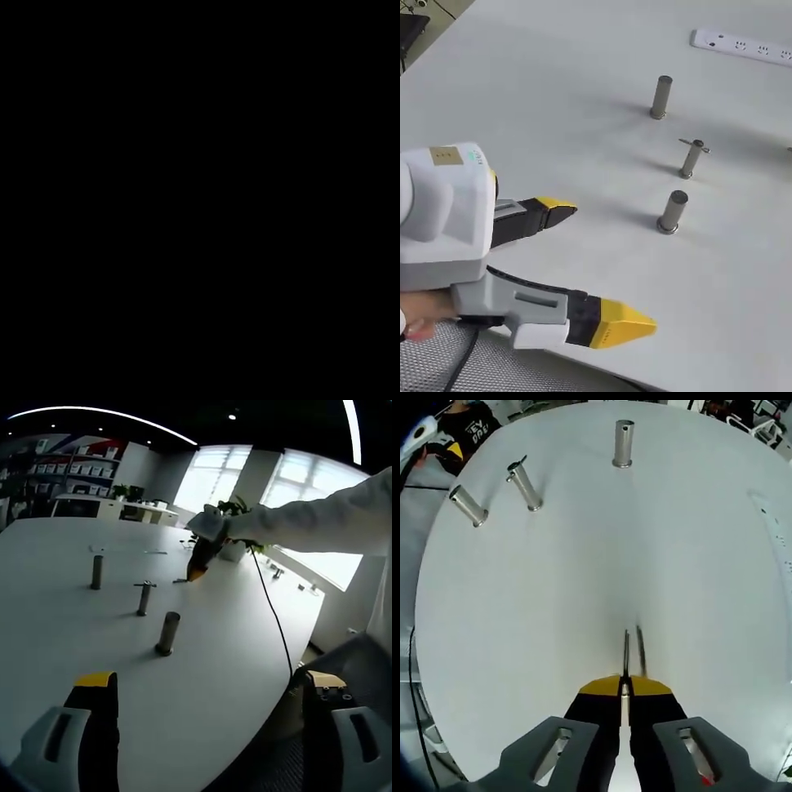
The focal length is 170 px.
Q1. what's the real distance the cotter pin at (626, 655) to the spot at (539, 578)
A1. 10.9 cm

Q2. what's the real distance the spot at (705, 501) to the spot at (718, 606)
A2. 13.8 cm

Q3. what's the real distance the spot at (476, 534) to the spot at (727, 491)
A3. 37.0 cm

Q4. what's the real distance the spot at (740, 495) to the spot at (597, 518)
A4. 23.5 cm

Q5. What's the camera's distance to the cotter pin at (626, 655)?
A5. 14.1 cm

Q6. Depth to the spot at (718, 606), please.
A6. 14.1 cm

